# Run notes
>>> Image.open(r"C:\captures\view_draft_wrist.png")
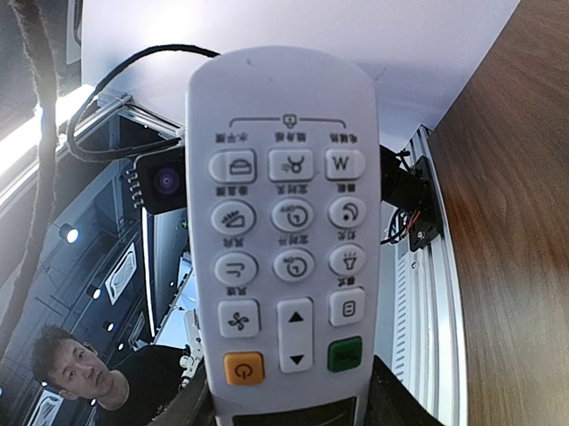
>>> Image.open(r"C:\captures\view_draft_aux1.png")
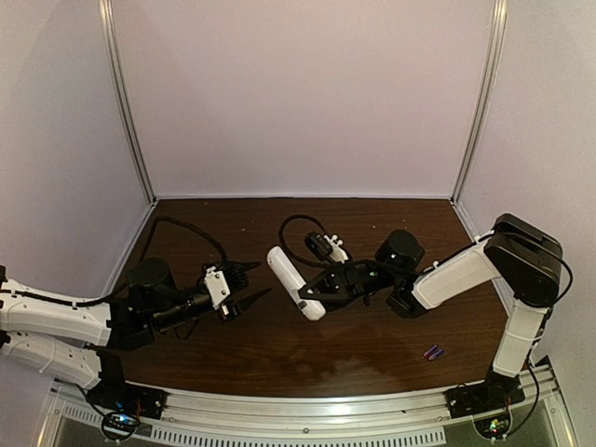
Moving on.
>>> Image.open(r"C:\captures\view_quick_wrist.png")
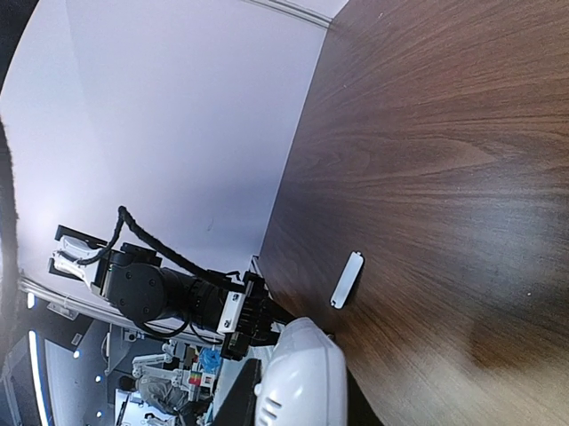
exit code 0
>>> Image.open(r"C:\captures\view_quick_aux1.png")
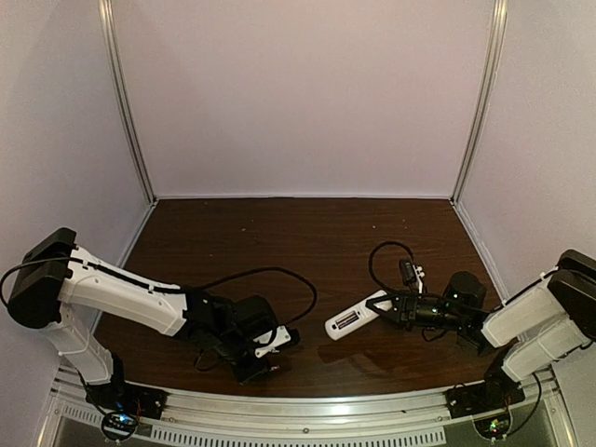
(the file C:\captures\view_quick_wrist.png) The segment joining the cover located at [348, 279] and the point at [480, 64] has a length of 9.5 in.
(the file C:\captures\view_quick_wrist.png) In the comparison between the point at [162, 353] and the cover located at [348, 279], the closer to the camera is the cover located at [348, 279].
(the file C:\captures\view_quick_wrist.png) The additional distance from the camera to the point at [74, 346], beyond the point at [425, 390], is 21.0 in.
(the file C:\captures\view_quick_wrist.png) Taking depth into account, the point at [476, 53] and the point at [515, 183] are 4.9 in apart.
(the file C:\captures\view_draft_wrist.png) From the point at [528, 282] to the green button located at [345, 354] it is 9.9 in.
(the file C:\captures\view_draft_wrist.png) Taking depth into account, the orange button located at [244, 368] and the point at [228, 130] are 2.2 in apart.
